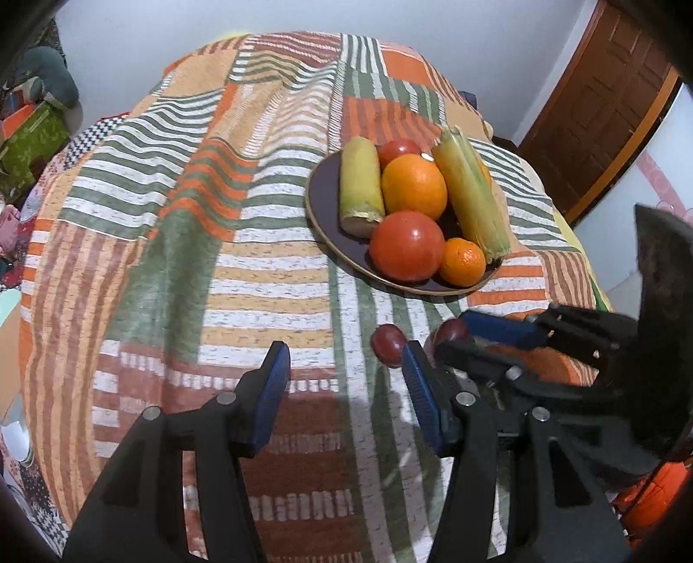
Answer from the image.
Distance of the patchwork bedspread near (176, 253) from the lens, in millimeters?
The patchwork bedspread near (176, 253) sits about 145 millimeters away.
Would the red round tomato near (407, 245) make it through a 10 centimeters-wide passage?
yes
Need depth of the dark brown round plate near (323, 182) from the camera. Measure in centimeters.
About 22.4 centimeters from the camera.
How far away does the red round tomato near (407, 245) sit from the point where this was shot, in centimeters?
Maybe 16.1 centimeters.
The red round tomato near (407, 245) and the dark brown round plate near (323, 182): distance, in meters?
That's roughly 0.107 meters.
